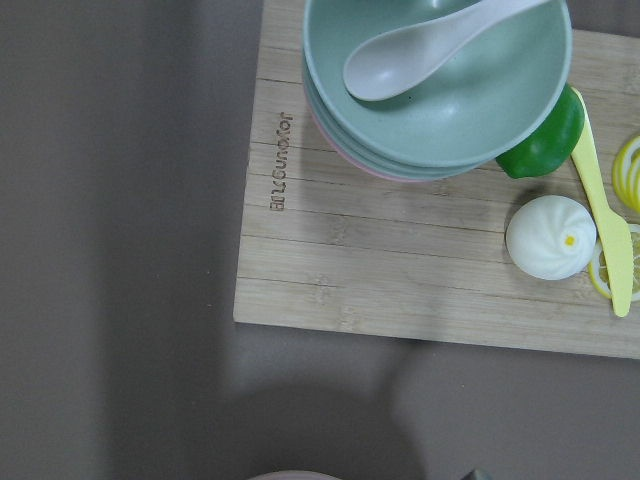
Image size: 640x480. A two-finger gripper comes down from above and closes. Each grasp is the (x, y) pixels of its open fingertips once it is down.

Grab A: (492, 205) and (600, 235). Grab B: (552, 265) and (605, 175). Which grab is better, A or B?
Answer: A

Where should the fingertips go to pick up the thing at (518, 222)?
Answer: [[536, 291], [548, 181]]

